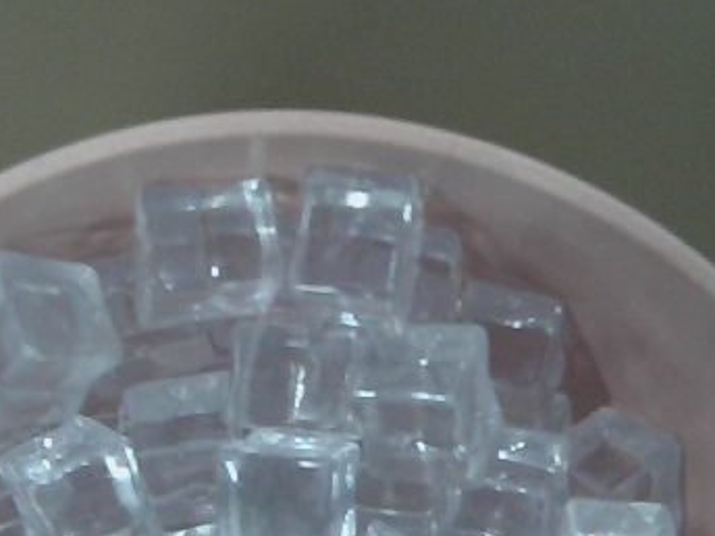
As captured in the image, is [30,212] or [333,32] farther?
[333,32]

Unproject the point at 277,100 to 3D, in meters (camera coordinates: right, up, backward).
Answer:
(-0.020, 0.042, -0.241)

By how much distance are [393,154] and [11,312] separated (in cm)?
6.9

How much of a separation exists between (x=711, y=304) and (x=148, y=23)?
6.15 inches

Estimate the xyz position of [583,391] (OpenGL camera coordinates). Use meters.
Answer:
(0.047, -0.026, -0.205)

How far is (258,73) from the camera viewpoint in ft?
0.788

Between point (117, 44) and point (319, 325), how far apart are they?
10.7 cm

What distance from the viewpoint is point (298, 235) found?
16.7 centimetres

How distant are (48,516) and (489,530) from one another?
0.083 m

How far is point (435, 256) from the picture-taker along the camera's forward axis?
6.90 inches

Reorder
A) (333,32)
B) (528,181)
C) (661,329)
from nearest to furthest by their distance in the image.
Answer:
(528,181) < (661,329) < (333,32)

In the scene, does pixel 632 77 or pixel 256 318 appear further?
pixel 632 77

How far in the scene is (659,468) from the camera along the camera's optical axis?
194mm

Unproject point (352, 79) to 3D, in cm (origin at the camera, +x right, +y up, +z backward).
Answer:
(-0.1, 4.7, -24.0)

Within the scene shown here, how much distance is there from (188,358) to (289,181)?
1.75 inches

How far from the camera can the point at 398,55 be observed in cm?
24.0

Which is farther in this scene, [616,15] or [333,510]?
[616,15]

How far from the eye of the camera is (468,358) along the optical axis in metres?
0.173

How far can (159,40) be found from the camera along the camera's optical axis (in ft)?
0.787

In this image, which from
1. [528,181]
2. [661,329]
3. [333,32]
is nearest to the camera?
[528,181]

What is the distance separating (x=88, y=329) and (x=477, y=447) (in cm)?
7.3

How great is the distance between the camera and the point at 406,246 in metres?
0.166

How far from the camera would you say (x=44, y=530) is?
180 millimetres
